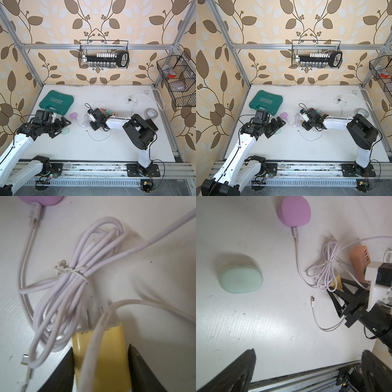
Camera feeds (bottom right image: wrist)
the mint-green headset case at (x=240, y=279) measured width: 3.9 centimeters
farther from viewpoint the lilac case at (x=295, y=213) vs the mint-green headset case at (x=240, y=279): the lilac case
